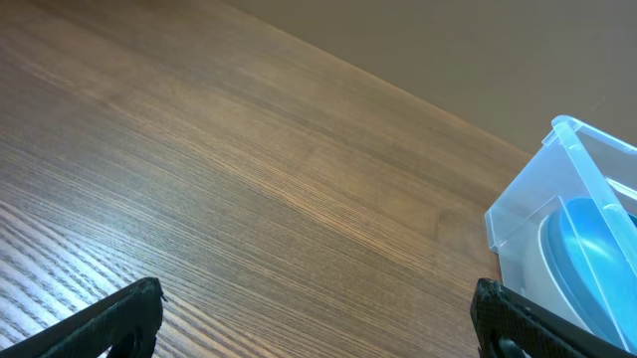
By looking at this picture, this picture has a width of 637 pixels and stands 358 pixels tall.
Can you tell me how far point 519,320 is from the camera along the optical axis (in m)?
0.07

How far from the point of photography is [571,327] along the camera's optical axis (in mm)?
65

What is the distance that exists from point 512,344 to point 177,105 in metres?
0.36

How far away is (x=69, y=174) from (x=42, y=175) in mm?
17

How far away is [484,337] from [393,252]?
8.76 inches

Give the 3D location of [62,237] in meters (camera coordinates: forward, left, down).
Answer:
(0.220, 0.177, 0.040)

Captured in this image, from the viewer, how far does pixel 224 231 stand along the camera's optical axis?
0.868ft

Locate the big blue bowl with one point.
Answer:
(587, 260)

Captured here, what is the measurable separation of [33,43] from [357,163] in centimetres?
38.2

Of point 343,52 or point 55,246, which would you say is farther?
point 343,52

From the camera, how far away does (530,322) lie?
2.75 inches

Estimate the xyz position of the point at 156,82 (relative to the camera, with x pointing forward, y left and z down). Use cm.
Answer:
(37.1, 18.8, -11.3)

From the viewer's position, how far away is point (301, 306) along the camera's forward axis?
0.789ft

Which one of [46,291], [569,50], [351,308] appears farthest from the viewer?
[569,50]

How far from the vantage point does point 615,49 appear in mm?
459

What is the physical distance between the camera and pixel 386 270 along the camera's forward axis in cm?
29.0

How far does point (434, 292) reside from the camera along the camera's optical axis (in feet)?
0.95

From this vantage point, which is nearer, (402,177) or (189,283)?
(189,283)

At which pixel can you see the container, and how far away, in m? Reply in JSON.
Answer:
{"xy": [518, 215], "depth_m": 0.333}
